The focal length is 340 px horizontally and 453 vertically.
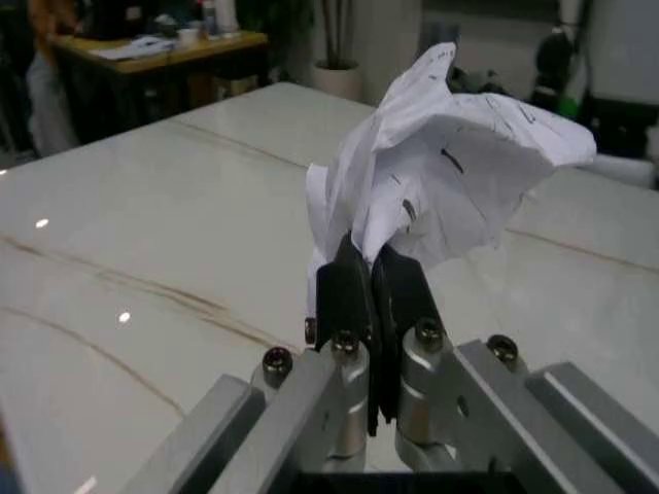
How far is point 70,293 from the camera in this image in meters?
0.387

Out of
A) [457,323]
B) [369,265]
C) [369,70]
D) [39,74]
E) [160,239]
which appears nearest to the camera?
[369,265]

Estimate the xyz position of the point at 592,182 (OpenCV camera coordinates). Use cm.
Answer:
(46.2, -8.5, 57.6)

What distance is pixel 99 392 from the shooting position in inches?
11.79

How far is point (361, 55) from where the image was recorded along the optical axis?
2.511m

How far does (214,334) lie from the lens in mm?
344

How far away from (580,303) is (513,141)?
344 millimetres

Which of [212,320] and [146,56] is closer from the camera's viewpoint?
[212,320]

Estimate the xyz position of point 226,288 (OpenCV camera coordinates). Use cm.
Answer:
(-12.0, 3.7, 39.3)

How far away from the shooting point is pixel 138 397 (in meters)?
0.296

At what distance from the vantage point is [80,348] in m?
0.333

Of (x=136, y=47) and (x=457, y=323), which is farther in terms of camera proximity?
(x=136, y=47)

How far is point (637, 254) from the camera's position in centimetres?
43.9

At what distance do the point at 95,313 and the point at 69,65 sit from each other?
1.859 metres

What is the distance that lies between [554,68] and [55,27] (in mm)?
2161

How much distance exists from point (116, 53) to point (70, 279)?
1.324 metres

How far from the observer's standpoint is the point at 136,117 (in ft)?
4.427

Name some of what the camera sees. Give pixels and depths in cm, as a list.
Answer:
- crumpled paper [453,175]: 13.3 cm
